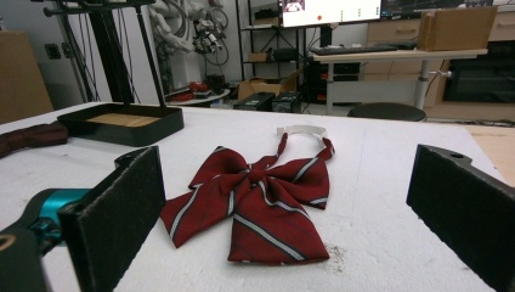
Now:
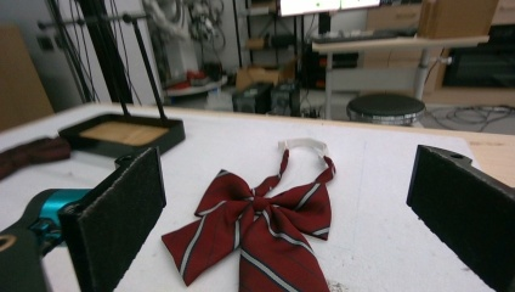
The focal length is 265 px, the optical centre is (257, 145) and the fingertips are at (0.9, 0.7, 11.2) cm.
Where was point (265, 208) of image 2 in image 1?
[261, 179]
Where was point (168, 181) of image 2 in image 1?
[165, 162]
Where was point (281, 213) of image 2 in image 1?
[277, 183]
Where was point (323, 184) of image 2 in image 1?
[322, 160]
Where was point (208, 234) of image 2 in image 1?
[200, 203]
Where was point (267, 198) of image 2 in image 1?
[264, 171]
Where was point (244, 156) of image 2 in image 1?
[242, 140]
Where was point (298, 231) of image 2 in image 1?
[294, 200]
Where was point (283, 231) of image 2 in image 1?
[279, 200]
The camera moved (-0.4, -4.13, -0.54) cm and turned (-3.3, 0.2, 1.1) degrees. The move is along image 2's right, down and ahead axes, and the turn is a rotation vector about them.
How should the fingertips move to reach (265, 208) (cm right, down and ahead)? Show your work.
In image 1: (261, 179)
Lens distortion: small
Without the rotation = (261, 179) rotated by (3.3, -0.2, -1.1) degrees = (261, 164)
Disparity in y = 164 - 208 = -44 px
Pixels from centre = 164 - 145 = 19 px
Depth = (focal length * move down - pixels from centre * move ahead) / disparity = (265 * (-4.13) - 19 * (-0.54)) / (-44) = (-1094.45 - (-10.26)) / (-44) = -1084.19 / (-44) = 24.6 cm
Right of the camera = (x - centre x) * depth / focal length = (265 - 257) * 24.6 / 265 = 0.7 cm
Down from the camera = (y - centre y) * depth / focal length = (208 - 145) * 24.6 / 265 = 5.8 cm
From the fingertips = (right, down, depth) - fingertips = (0.7, 5.8, 24.6) - (0.9, 0.7, 11.2) = (-0.2, 5.1, 13.4) cm
Would closing now pinch that exact spot? no
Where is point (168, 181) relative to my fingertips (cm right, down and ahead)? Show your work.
In image 1: (165, 162)
Lens distortion: small
Without the rotation = (165, 162) rotated by (3.3, -0.2, -1.1) degrees = (164, 148)
Disparity in y = 148 - 181 = -33 px
Pixels from centre = 148 - 145 = 3 px
Depth = (focal length * move down - pixels from centre * move ahead) / disparity = (265 * (-4.13) - 3 * (-0.54)) / (-33) = (-1094.45 - (-1.62)) / (-33) = -1092.83 / (-33) = 33.1 cm
Right of the camera: about -11.2 cm
Down from the camera: about 4.6 cm
From the fingertips = (right, down, depth) - fingertips = (-11.2, 4.6, 33.1) - (0.9, 0.7, 11.2) = (-12.1, 3.9, 21.9) cm
Would closing now pinch that exact spot? no
